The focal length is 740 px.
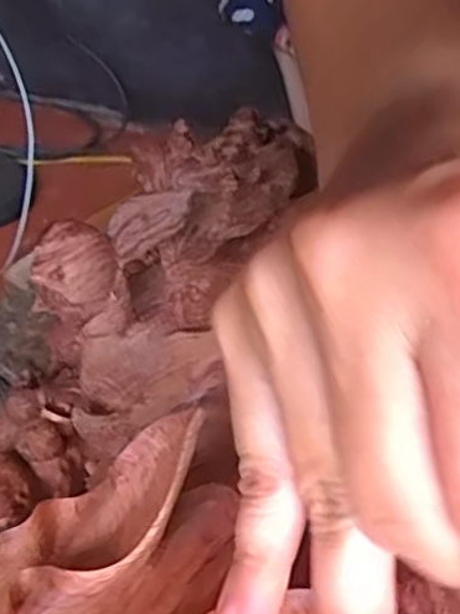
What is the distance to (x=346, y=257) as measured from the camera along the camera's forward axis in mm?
124

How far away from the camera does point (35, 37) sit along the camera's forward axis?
70.9cm

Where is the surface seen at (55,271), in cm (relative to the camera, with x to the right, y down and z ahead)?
(-5.7, -1.1, 24.1)

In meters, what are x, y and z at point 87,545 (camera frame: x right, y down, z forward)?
(-0.037, 0.062, 0.185)

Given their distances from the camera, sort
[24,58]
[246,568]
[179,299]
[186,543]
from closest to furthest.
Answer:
1. [246,568]
2. [186,543]
3. [179,299]
4. [24,58]

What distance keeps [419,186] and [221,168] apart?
16.3 cm

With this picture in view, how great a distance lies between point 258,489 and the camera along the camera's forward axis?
148mm

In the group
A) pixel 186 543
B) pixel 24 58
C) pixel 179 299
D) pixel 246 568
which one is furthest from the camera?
pixel 24 58

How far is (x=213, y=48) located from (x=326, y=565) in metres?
0.72

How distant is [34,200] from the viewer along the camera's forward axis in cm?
68.0

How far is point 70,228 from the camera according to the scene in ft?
0.81

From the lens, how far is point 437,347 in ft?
0.39

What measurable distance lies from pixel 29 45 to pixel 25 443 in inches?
20.04

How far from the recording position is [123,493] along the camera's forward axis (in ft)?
0.62

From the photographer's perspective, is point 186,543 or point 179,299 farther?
point 179,299

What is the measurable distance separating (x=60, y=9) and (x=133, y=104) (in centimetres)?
12.0

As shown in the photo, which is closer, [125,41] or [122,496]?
[122,496]

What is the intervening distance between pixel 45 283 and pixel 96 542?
0.307 feet

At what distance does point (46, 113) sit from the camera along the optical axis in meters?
0.78

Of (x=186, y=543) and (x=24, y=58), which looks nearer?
(x=186, y=543)

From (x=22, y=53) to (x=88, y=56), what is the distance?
6.5 cm

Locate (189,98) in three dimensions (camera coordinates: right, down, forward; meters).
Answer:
(-0.044, -0.213, 0.811)

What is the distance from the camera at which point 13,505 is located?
0.977ft
